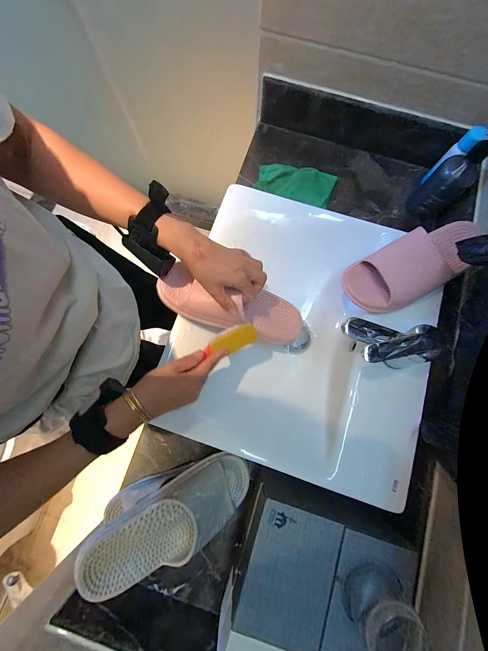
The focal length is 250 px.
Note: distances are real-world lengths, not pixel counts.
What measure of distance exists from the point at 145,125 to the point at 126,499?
1.244 meters

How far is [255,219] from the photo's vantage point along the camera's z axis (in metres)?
0.500

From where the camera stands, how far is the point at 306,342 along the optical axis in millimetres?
527

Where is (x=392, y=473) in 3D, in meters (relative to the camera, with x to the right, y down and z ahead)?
(0.232, 0.231, 0.389)

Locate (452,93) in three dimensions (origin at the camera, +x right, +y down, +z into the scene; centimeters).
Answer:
(43.3, -48.0, 51.6)

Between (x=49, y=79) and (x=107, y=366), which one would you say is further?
(x=49, y=79)

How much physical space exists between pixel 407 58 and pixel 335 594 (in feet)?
3.078

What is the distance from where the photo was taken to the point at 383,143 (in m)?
0.637

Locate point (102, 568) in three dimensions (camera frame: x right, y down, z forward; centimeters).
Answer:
(-20.1, 34.4, 35.2)

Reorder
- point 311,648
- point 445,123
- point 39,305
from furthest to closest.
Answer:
point 445,123 > point 311,648 > point 39,305

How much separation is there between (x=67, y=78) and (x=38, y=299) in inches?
46.31

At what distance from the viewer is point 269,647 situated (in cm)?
33.8

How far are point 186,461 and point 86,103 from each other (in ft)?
4.253

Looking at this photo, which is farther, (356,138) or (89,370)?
(356,138)

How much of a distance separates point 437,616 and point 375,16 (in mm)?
953

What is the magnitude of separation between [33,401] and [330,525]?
42.4 centimetres

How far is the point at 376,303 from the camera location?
421mm

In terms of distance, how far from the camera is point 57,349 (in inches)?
10.45

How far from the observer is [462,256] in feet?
1.119

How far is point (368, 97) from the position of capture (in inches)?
22.05

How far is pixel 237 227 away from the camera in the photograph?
50.6 centimetres

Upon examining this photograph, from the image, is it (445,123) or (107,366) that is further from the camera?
(445,123)

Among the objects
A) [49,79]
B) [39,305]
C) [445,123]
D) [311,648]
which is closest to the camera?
[39,305]
